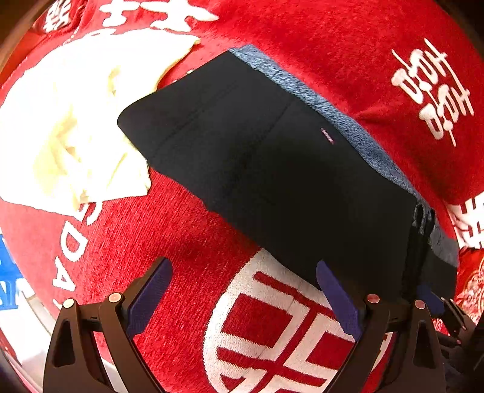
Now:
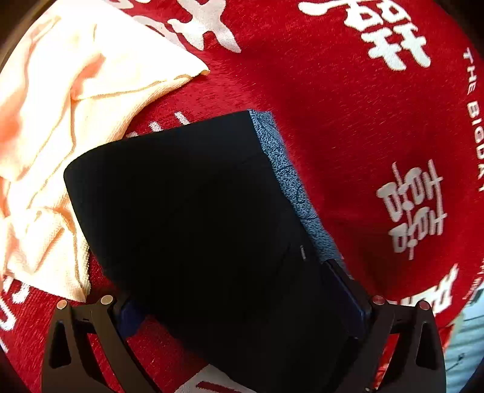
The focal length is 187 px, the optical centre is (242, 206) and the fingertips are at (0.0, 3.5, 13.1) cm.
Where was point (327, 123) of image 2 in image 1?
[311, 36]
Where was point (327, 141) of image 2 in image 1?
[321, 50]
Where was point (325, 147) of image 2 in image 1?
[323, 56]
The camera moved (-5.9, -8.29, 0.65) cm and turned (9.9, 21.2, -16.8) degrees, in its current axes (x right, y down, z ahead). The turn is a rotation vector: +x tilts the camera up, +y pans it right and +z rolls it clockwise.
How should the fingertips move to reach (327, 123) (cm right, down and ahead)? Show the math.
Match in image 1: (311, 36)
Lens distortion: too large to triangulate
Depth ≈ 27.3 cm
Right of the camera ≈ 14.4 cm
Down from the camera ≈ -14.2 cm
Offset = (right, down, depth) − fingertips = (14.4, -14.2, 27.3) − (0.0, 3.5, 13.1) = (14.4, -17.7, 14.2) cm
Would the fingertips close on that exact spot? no
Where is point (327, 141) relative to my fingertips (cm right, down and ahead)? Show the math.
Match in image 1: (321, 50)
Lens distortion: too large to triangulate
Depth ≈ 29.3 cm
Right of the camera ≈ 15.0 cm
Down from the camera ≈ -11.4 cm
Offset = (right, down, depth) − fingertips = (15.0, -11.4, 29.3) − (0.0, 3.5, 13.1) = (15.0, -14.9, 16.2) cm
Would the fingertips close on that exact spot? no
